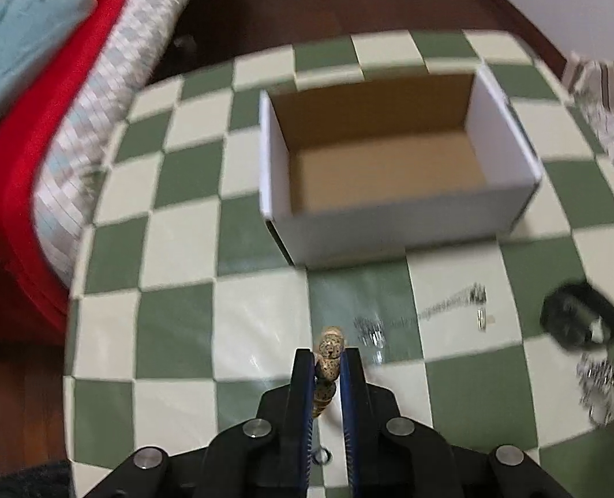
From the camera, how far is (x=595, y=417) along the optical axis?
17.4 cm

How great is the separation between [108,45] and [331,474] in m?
0.75

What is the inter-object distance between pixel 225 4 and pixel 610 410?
2.02 meters

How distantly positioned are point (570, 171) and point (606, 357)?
0.18 metres

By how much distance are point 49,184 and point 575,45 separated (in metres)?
1.39

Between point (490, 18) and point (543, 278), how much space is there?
57.68 inches

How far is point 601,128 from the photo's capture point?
0.56 meters

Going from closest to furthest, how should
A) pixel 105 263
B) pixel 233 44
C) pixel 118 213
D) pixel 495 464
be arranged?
pixel 495 464
pixel 105 263
pixel 118 213
pixel 233 44

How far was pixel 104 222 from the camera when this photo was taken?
33.2 centimetres

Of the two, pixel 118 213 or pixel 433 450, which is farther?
pixel 118 213

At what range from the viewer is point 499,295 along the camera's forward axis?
0.760ft

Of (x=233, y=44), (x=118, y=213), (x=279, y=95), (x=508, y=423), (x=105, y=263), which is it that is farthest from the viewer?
(x=233, y=44)

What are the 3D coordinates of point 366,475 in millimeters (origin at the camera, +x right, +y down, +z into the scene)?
(11, 44, 59)

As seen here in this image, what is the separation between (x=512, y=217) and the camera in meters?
0.23

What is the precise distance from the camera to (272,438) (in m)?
0.07

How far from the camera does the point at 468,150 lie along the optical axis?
290mm

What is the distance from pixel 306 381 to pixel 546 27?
1.45 m

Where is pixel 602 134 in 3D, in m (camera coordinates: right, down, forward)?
(0.647, -0.267, 0.548)

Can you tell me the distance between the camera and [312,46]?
402 millimetres

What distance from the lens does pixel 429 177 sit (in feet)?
0.93

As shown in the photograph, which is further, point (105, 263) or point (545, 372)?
point (105, 263)

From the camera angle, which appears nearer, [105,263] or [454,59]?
[105,263]

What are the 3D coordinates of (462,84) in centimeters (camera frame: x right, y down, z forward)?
(12.9, -14.1, 25.5)
